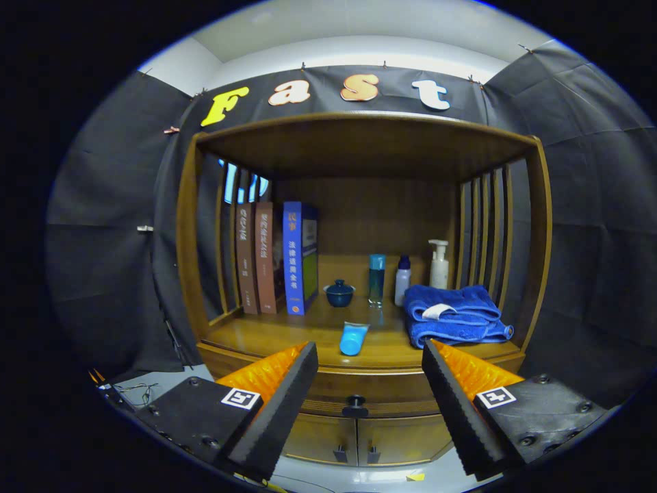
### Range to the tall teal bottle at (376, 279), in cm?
The camera is 50.0 centimeters from the tall teal bottle at (376, 279).

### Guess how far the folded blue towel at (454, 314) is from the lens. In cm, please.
The camera is 30.1 centimeters from the folded blue towel at (454, 314).

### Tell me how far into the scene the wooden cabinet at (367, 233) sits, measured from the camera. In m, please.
Estimated at 0.597 meters.

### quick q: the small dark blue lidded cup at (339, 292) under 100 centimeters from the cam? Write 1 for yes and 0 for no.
1

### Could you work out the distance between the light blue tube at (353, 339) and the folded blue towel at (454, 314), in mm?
They're about 167 millimeters apart.

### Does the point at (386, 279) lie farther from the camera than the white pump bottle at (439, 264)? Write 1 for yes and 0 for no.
1

